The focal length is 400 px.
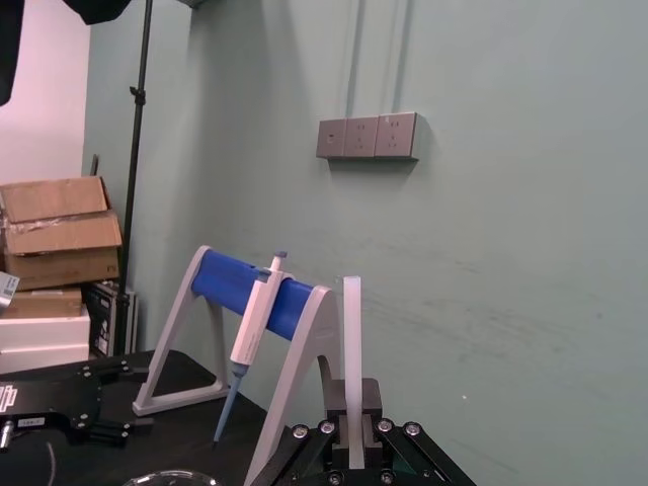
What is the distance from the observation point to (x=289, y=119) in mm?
1053

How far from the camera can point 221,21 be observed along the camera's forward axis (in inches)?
50.47

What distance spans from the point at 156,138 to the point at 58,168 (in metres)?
1.041

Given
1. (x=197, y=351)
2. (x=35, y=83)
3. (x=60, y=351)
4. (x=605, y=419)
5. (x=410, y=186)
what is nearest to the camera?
(x=605, y=419)

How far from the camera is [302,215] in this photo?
1012 millimetres

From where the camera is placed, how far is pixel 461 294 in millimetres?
730

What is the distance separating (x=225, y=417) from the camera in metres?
0.484

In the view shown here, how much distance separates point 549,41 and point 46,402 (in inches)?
33.09

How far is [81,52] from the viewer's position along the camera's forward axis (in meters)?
2.172

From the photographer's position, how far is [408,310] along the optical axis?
31.58 inches

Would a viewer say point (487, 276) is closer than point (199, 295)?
No

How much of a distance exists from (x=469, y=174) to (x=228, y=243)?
77.2cm

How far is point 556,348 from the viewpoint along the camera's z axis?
2.038 feet

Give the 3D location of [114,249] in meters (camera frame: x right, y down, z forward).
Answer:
(-0.936, 0.001, 1.741)

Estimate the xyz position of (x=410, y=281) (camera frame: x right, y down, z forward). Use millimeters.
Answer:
(166, 65, 801)

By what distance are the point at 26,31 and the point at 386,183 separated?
2241 mm

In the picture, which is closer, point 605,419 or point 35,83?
point 605,419

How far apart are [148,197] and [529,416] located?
152.7 cm

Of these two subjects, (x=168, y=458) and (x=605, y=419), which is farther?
(x=605, y=419)

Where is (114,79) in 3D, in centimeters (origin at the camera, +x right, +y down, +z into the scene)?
(-104.9, -83.7, 194.5)

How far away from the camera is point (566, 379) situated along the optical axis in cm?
61.2

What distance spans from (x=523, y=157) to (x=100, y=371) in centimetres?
68.8

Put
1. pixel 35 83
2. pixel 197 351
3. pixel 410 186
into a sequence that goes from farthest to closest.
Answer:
pixel 35 83
pixel 197 351
pixel 410 186
